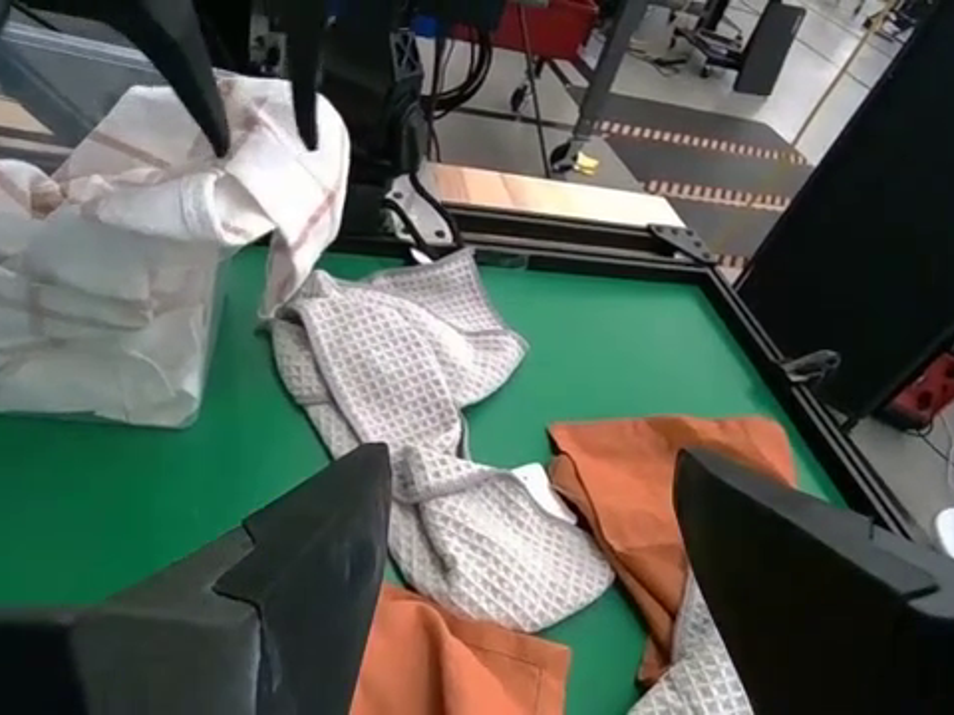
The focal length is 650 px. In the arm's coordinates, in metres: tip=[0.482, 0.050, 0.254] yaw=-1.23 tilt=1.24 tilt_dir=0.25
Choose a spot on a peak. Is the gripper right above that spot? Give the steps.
Peak: pixel (267, 147)
Going straight down, the gripper lands: below the image
Offset right in the image ~ -0.097 m
Offset up in the image ~ 0.211 m
Image right, in the arm's axes = (cos(yaw), sin(yaw)) = (cos(-1.23), sin(-1.23)) = (0.334, -0.942)
Image up, in the arm's axes = (-sin(yaw), cos(yaw)) = (0.942, 0.334)
Move = offset right * image right + offset up * image up = -0.097 * (0.334, -0.942) + 0.211 * (0.942, 0.334) = (0.166, 0.162) m
Target = tip + move = (0.482, 0.050) + (0.166, 0.162) = (0.648, 0.212) m
Distance to move = sqrt(0.166**2 + 0.162**2) = 0.232 m
Lined up (within 0.02 m)? 0.232 >= 0.02, so no
